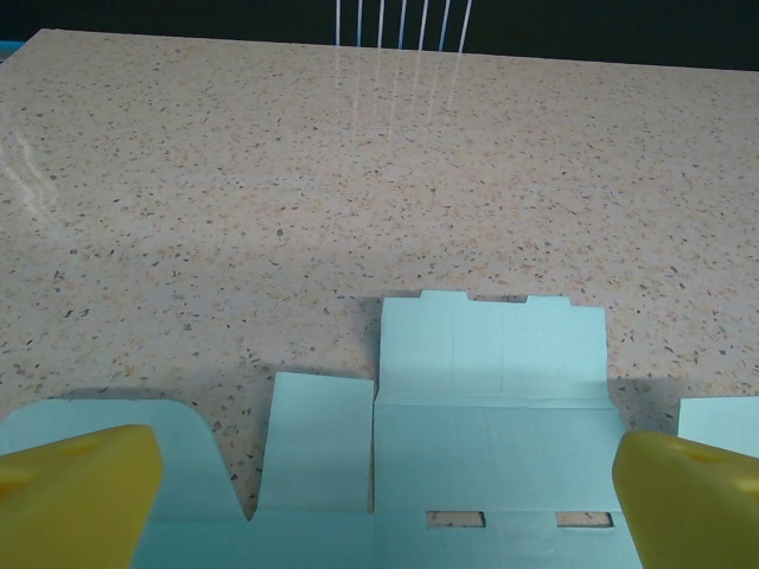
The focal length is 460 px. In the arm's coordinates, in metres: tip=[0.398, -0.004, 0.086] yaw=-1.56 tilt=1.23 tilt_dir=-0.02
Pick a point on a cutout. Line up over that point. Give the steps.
Cutout: at (439, 518)
Where the gripper would land: (364, 549)
Error right in the picture ≈ 0.025 m
Error up in the picture ≈ 0.011 m
Picture right, in the arm's axes = (cos(yaw), sin(yaw)) = (cos(-1.56), sin(-1.56)) = (0.011, -1.000)
Picture up, in the arm's axes = (-sin(yaw), cos(yaw)) = (1.000, 0.011)
Move = error right * picture right + error up * picture up = 0.025 * (0.011, -1.000) + 0.011 * (1.000, 0.011) = (0.011, -0.025) m
Goal = tip + move = (0.398, -0.004) + (0.011, -0.025) = (0.409, -0.029) m
Length of the move = sqrt(0.011^2 + (-0.025)^2) = 0.027 m
Lined up to begin with (within 0.02 m)? 0.027 >= 0.02, so no
